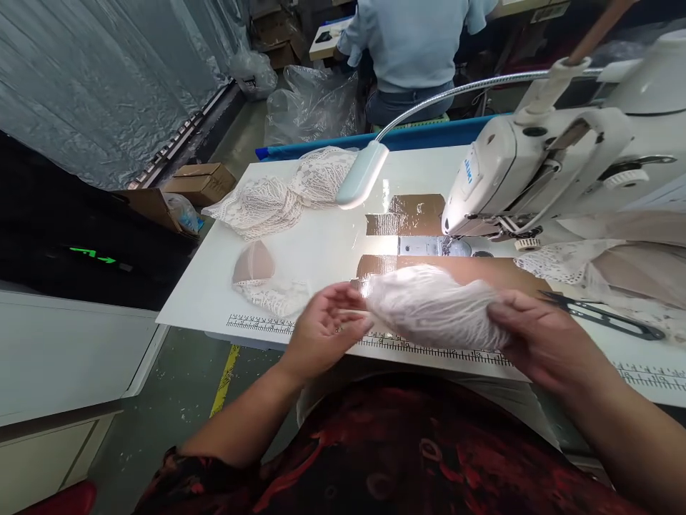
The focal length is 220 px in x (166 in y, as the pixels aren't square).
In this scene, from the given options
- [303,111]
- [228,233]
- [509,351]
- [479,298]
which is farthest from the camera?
[303,111]

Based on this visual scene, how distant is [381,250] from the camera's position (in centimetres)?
37.1

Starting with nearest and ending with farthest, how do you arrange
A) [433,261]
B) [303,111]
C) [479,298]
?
[479,298] < [433,261] < [303,111]

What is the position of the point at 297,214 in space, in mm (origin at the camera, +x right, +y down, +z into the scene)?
(-91, -112, 426)

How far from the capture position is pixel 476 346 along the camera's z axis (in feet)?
0.715

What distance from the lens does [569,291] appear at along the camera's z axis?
310 mm

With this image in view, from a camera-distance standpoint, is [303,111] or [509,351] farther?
[303,111]

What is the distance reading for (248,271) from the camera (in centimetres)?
35.6

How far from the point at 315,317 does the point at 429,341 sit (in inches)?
4.58

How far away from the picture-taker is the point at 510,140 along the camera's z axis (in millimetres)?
165

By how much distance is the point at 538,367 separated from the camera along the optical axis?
0.688ft

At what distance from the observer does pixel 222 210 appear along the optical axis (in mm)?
414

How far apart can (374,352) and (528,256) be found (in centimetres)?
27.1

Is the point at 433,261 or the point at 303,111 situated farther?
the point at 303,111

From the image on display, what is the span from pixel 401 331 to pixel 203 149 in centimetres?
247.7

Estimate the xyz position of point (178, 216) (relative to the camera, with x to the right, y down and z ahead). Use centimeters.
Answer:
(-105.0, -34.6, 130.2)

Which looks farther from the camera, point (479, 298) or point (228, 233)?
point (228, 233)

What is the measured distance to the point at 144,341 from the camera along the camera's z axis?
100.9 centimetres

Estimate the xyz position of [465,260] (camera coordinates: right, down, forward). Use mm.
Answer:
(178, 6, 351)

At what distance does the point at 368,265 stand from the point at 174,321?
0.341 metres

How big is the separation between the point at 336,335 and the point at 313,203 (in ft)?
1.069

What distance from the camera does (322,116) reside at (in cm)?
114.8

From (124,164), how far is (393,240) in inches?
74.34
